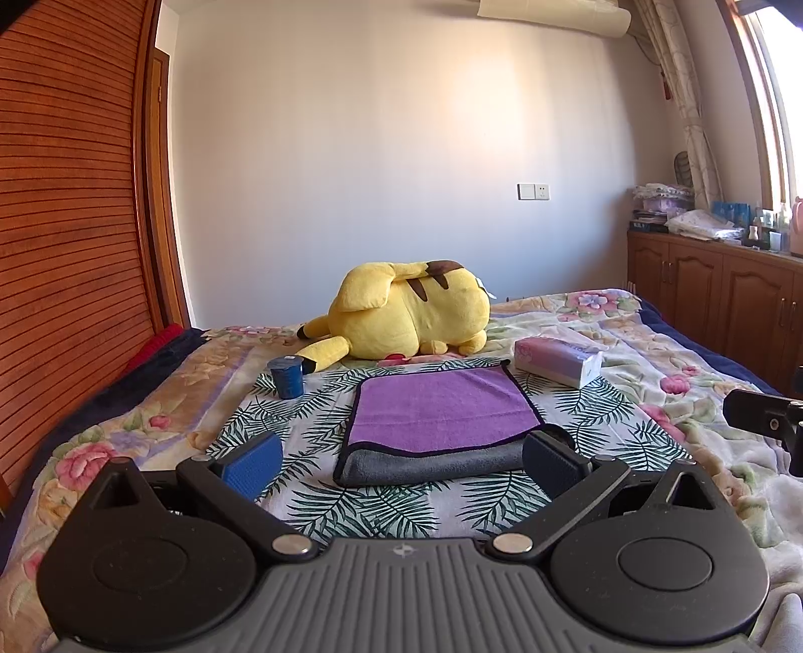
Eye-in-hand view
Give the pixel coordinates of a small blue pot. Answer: (286, 377)
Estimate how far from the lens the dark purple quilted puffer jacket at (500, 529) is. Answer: I'd need a view that shows the dark purple quilted puffer jacket, and this one doesn't.
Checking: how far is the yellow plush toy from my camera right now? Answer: 863 mm
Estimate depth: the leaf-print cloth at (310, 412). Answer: 614 mm
